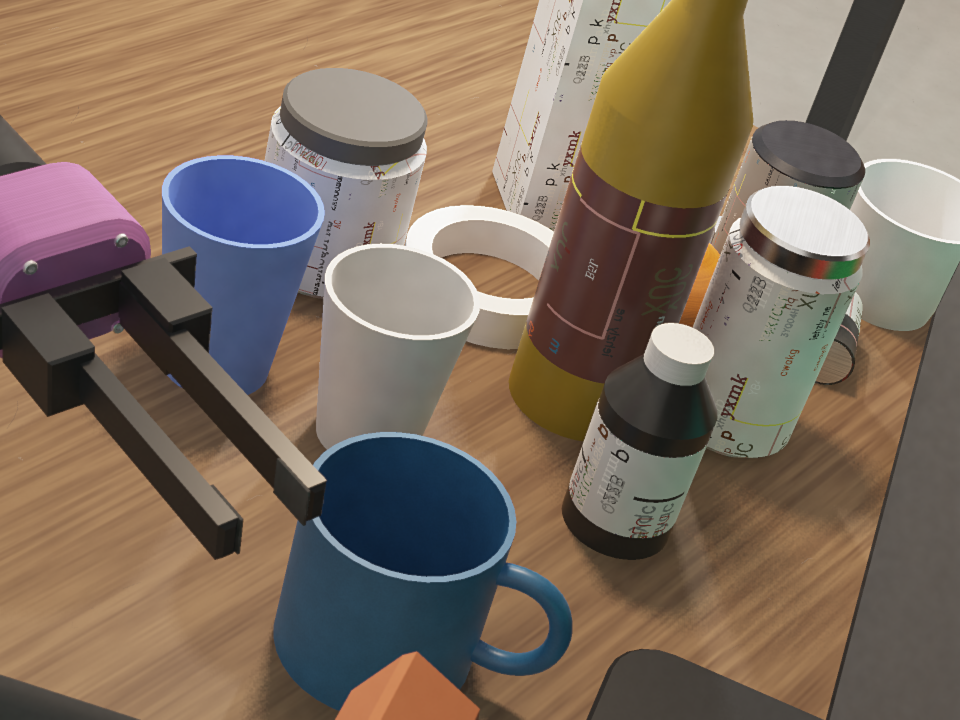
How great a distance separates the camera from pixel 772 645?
81.2cm

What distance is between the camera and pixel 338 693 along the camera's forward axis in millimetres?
714

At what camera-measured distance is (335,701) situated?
717mm

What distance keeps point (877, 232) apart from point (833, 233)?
0.17 metres

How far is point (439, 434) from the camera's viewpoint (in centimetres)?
87.7

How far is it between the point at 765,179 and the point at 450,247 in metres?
0.19

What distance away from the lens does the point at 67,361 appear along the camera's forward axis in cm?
54.9

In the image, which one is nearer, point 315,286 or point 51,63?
point 315,286

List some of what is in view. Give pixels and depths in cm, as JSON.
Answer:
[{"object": "jar", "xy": [776, 313], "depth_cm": 85.5}, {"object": "cup", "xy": [903, 253], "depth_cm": 101.2}]

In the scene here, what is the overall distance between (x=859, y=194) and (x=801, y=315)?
197 mm

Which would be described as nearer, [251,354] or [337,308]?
[337,308]

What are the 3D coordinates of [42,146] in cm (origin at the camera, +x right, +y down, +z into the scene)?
(-25.6, -12.5, 99.9)

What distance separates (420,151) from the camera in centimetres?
92.2

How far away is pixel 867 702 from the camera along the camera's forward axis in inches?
21.15

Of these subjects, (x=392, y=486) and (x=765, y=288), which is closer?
(x=392, y=486)

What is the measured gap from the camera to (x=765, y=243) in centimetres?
84.4

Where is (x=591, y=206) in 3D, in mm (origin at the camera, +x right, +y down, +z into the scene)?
(54, -74, 827)

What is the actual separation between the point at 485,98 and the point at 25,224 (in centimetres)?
62.7
